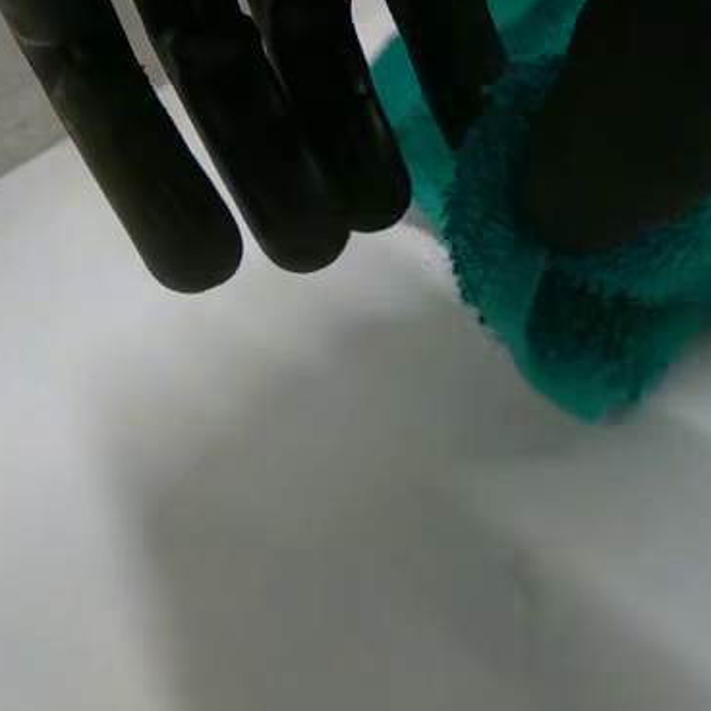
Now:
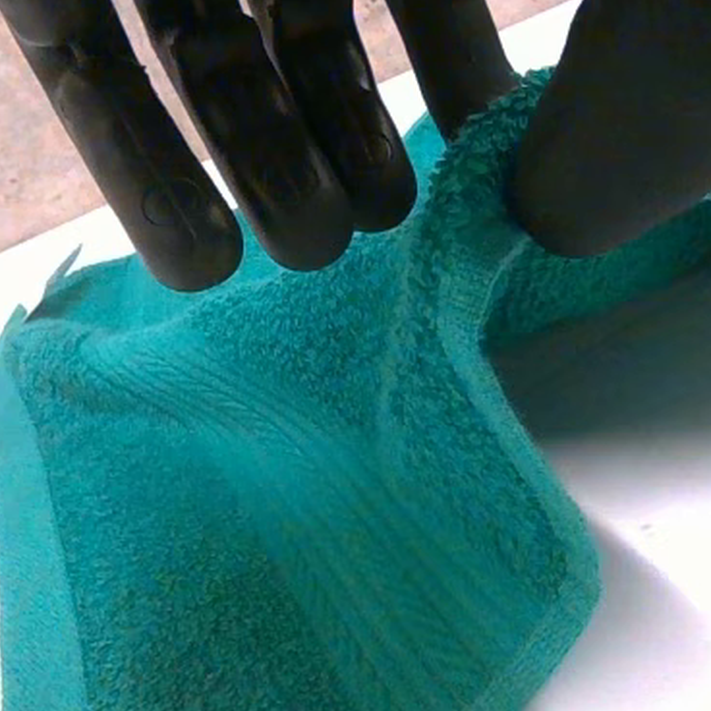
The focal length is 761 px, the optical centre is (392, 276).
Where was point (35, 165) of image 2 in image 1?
out of view
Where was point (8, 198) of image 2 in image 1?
out of view
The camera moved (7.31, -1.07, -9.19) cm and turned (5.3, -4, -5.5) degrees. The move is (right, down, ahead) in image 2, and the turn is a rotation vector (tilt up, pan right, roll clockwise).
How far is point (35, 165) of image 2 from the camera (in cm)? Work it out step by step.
Match in image 1: out of view, so can't triangulate
Depth by eye ≈ 63.4 cm
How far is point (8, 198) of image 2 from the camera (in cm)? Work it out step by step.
Match in image 1: out of view, so can't triangulate
Depth by eye ≈ 63.0 cm
